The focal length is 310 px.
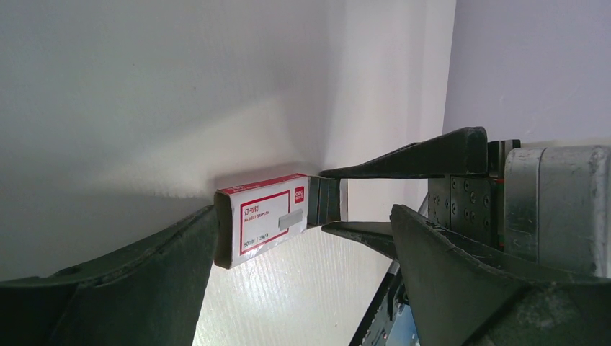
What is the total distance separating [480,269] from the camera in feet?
0.240

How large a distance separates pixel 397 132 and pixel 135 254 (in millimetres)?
361

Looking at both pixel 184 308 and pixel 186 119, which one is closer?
pixel 184 308

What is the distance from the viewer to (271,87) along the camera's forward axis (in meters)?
0.175

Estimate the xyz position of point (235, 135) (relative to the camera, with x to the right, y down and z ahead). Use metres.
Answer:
(-0.037, -0.021, 0.157)

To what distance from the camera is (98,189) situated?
0.348ft

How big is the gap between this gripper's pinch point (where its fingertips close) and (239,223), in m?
0.033

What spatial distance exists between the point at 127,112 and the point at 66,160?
0.98 inches

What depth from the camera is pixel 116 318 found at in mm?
70

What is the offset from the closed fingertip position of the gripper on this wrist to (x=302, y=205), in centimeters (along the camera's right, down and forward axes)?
(-0.1, 0.2, 5.5)

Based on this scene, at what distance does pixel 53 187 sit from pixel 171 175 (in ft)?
0.134

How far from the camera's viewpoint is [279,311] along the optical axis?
22.4 cm

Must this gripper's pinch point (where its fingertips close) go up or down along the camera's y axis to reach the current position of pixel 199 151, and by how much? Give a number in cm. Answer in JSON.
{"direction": "up", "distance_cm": 2.8}

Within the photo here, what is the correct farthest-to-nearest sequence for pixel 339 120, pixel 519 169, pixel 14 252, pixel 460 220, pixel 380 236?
1. pixel 339 120
2. pixel 380 236
3. pixel 460 220
4. pixel 519 169
5. pixel 14 252

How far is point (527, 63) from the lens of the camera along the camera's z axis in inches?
23.52

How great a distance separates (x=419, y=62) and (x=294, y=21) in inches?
12.30

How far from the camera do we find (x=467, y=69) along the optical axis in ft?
2.141

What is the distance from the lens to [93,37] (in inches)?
3.83

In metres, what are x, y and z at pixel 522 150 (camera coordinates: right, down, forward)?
(0.089, -0.011, 0.128)

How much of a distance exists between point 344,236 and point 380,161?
0.061 metres

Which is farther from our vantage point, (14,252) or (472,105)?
(472,105)

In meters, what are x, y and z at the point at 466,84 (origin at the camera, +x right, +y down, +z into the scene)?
(0.343, -0.197, 0.668)

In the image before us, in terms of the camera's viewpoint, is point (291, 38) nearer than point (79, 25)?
No

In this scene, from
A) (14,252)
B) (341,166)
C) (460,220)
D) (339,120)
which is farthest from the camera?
(341,166)

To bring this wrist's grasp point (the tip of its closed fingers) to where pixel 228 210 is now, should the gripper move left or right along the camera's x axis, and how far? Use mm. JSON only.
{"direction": "left", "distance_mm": 36}

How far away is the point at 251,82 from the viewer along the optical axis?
160 millimetres

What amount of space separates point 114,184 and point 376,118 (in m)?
0.264
